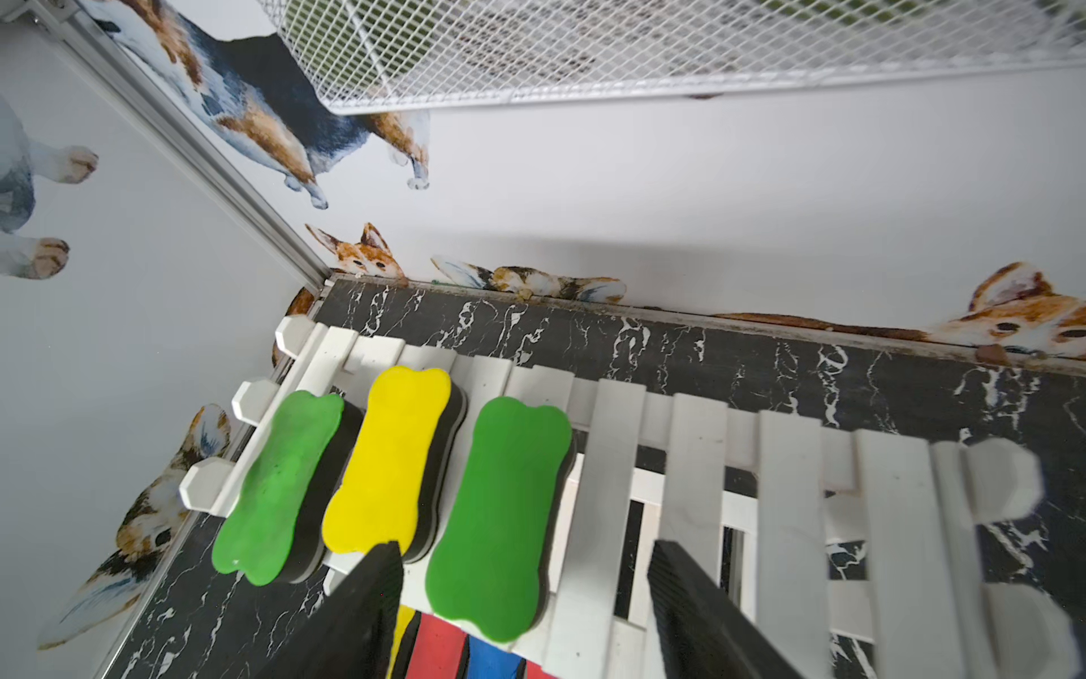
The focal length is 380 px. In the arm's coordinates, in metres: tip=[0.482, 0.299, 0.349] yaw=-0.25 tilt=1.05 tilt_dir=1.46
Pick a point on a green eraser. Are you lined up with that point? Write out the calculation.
Green eraser: at (499, 511)
Spot straight below the gripper: (573, 578)
Offset right in the picture ≈ -0.021 m
Offset up in the picture ≈ 0.017 m
Picture right, in the arm's axes = (cos(yaw), sin(yaw)) = (cos(-0.25), sin(-0.25)) = (0.969, -0.247)
Picture up, in the arm's axes = (-sin(yaw), cos(yaw)) = (0.247, 0.969)
Move = offset right · picture right + offset up · picture up = -0.021 · (0.969, -0.247) + 0.017 · (0.247, 0.969) = (-0.016, 0.022) m
Target = tip + move = (0.482, 0.299) + (-0.016, 0.022) = (0.466, 0.321) m
Distance to move = √((-0.016)² + 0.022²) = 0.027 m
Lined up (within 0.02 m)? 0.027 ≥ 0.02, so no
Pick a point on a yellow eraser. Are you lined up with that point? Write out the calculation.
Yellow eraser: at (388, 458)
Spot straight below the gripper: (573, 578)
Offset right in the picture ≈ -0.068 m
Offset up in the picture ≈ 0.037 m
Picture right, in the arm's axes = (cos(yaw), sin(yaw)) = (cos(-0.25), sin(-0.25)) = (0.969, -0.247)
Picture up, in the arm's axes = (-sin(yaw), cos(yaw)) = (0.247, 0.969)
Move = offset right · picture right + offset up · picture up = -0.068 · (0.969, -0.247) + 0.037 · (0.247, 0.969) = (-0.057, 0.053) m
Target = tip + move = (0.482, 0.299) + (-0.057, 0.053) = (0.425, 0.352) m
Distance to move = √((-0.057)² + 0.053²) = 0.078 m
Lined up (within 0.02 m)? 0.078 ≥ 0.02, so no
